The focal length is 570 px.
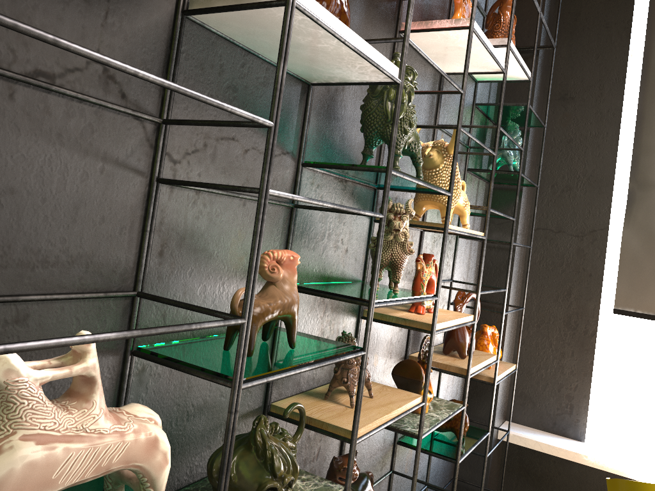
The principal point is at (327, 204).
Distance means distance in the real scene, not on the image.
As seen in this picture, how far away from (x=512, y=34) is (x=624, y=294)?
65.4 inches

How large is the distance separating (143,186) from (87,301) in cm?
23

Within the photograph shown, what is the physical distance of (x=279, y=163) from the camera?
1.46 m

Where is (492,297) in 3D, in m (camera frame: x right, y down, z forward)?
(0.94, 0.53, 3.22)

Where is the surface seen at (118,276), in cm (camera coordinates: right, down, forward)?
(-39, 13, 105)

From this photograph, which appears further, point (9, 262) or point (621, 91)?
point (621, 91)

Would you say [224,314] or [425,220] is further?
[425,220]

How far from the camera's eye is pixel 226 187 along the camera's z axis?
3.33 ft

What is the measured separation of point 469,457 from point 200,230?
8.61 feet

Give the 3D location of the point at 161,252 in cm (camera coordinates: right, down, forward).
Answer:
(-33, 10, 114)

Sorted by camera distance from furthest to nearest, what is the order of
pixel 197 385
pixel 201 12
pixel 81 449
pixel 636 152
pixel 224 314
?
1. pixel 636 152
2. pixel 197 385
3. pixel 201 12
4. pixel 224 314
5. pixel 81 449

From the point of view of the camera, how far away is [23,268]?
0.89 meters

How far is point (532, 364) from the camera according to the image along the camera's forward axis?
11.0ft

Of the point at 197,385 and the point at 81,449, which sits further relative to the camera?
the point at 197,385

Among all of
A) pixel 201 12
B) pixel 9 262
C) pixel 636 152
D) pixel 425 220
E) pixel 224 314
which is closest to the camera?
pixel 9 262

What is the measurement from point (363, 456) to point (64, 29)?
1.79 m

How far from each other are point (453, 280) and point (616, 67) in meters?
1.66

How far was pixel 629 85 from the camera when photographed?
3.51 meters

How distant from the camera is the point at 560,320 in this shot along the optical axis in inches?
130

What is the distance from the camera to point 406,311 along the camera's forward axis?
208 cm

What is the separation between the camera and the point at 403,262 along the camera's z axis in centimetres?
161

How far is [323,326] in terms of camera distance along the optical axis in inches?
68.6

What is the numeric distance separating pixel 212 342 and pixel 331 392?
53cm
